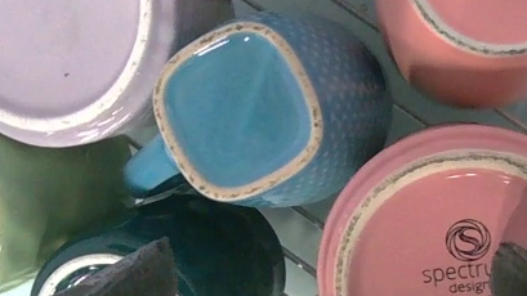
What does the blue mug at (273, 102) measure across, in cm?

5.9

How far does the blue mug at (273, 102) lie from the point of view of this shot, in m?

0.166

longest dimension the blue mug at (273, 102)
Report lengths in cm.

8.6

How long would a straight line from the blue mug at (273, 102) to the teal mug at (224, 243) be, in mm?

91

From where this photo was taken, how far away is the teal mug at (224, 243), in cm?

23.7

